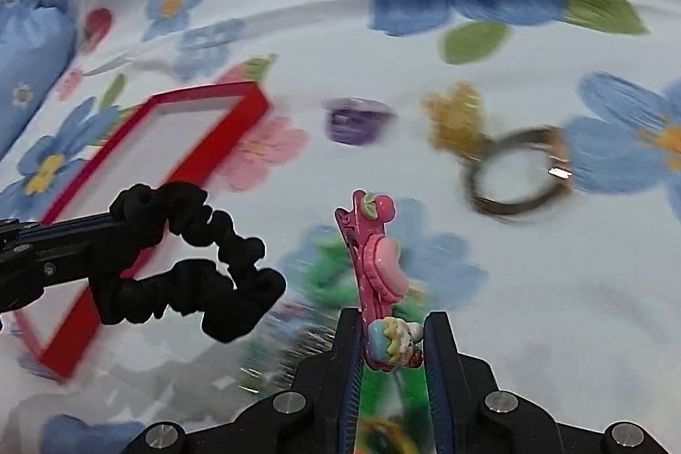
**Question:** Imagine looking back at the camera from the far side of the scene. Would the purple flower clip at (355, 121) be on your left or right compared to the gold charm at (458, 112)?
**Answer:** right

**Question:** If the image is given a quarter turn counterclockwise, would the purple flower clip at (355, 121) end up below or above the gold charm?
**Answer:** below

